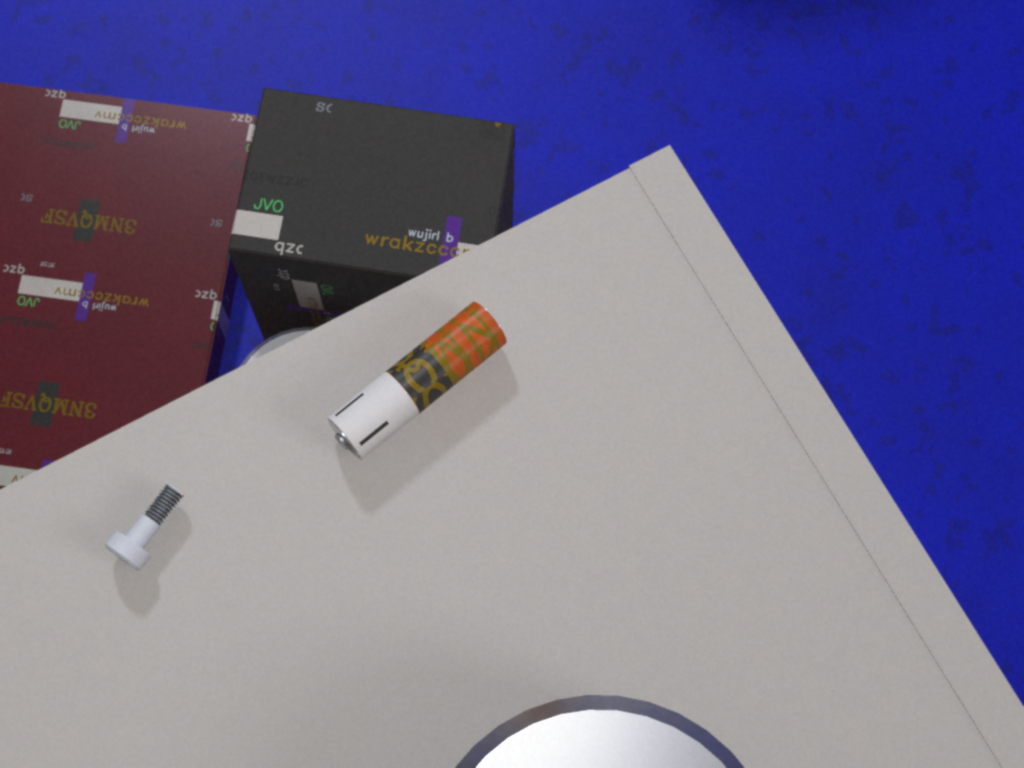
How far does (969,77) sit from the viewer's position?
84.6cm

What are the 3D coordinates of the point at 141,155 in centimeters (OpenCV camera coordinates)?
(-16.9, -10.4, 80.2)

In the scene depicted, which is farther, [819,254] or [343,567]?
[819,254]

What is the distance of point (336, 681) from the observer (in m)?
0.446

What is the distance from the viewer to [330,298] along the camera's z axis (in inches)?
25.97

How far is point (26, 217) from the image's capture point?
79.2cm

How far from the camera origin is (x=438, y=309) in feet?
1.560

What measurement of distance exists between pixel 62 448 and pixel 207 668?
0.338m

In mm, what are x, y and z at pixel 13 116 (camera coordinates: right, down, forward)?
(-229, -123, 807)

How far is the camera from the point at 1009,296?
813mm

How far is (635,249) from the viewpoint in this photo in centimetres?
48.1

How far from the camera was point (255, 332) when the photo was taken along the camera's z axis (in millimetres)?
805

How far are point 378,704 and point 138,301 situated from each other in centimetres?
38.0

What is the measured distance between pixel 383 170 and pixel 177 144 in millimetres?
202

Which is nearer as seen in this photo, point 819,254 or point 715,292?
point 715,292

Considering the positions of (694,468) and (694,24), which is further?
(694,24)
